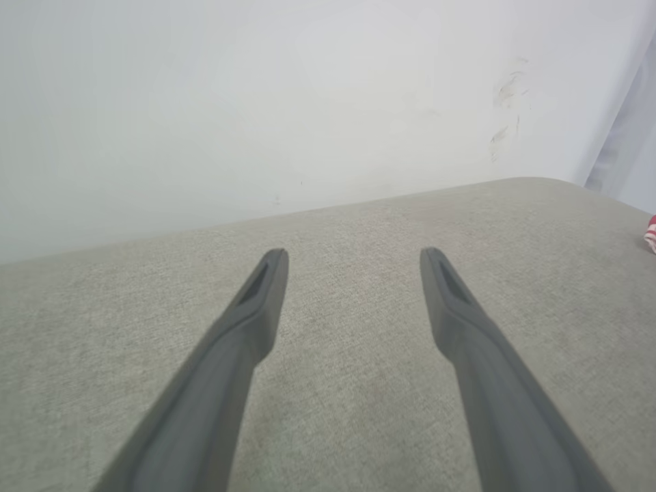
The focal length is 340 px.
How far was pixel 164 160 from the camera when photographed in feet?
1.34

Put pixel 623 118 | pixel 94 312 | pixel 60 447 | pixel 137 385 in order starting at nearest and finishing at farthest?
pixel 60 447 → pixel 137 385 → pixel 94 312 → pixel 623 118

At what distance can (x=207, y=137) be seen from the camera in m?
0.42

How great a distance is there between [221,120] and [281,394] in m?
0.35

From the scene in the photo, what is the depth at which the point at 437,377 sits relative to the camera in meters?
0.17

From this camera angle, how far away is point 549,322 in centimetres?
20.1

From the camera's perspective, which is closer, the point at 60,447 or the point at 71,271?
the point at 60,447

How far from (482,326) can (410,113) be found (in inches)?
20.42

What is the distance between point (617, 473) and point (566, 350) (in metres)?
0.07

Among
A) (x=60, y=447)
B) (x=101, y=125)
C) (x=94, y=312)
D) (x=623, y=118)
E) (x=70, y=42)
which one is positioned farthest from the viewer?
(x=623, y=118)

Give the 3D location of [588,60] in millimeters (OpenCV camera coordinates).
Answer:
(561, -404, 638)

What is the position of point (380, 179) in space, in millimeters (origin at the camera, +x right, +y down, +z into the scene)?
(91, -116, 567)

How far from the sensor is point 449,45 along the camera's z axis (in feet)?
1.63

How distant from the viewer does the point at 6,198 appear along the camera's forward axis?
36.2cm

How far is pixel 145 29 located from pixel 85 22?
5.0 centimetres

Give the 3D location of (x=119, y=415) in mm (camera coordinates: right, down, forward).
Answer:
(-88, 72, 151)

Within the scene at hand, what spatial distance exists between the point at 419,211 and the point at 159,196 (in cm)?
31.2

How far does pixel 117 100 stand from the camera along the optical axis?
362 mm

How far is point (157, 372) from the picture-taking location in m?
0.17

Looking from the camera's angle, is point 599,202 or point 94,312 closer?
point 94,312

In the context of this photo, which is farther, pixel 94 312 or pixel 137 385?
pixel 94 312

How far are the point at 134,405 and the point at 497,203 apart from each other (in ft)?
1.25

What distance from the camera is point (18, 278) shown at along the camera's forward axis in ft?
0.80
